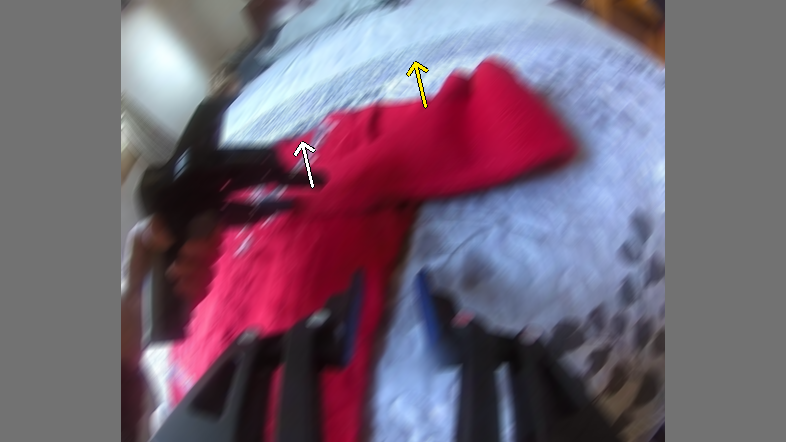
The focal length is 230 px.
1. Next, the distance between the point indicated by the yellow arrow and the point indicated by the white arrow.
24.2 cm
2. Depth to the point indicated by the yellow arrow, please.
33.1 cm
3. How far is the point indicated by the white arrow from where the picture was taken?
33.2 cm
